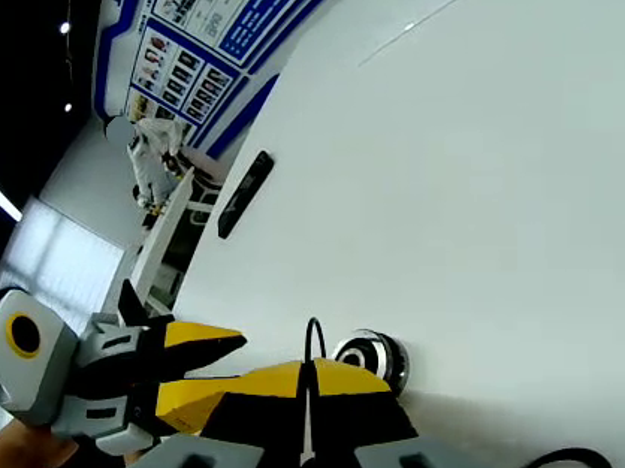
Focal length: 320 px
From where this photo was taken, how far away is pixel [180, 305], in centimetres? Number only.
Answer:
58.4
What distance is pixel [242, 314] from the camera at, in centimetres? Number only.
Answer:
32.8
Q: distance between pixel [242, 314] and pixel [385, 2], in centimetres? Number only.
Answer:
56.5
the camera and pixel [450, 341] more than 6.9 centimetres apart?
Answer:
Yes.
